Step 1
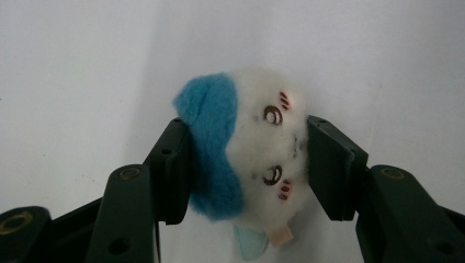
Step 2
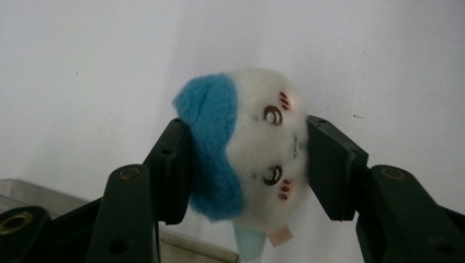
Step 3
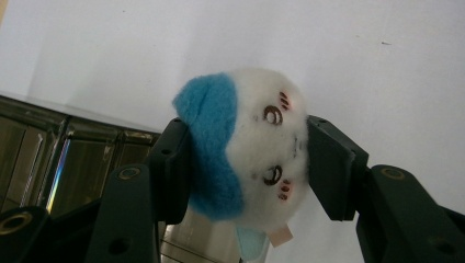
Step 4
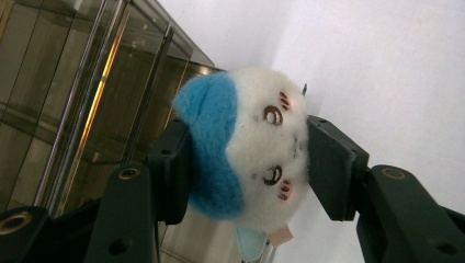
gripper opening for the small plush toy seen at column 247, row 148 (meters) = 0.040
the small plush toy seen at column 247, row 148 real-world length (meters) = 0.069
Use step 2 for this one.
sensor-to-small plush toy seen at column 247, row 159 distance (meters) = 0.071
